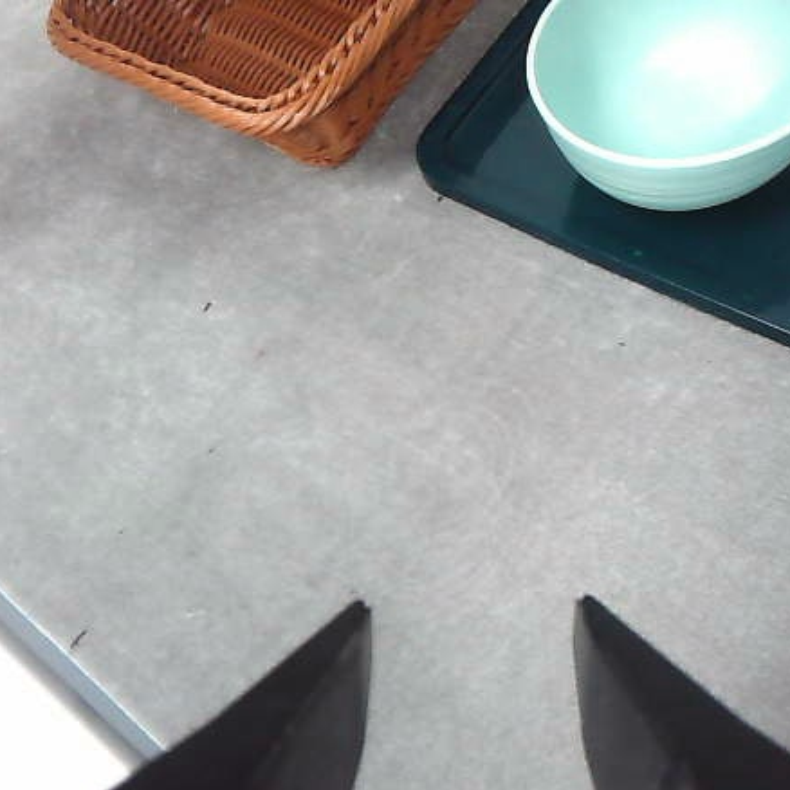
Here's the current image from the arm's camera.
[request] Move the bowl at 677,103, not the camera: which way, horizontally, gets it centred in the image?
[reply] left
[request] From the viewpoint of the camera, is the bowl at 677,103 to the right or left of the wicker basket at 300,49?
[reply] right
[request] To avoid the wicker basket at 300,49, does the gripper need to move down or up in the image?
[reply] down
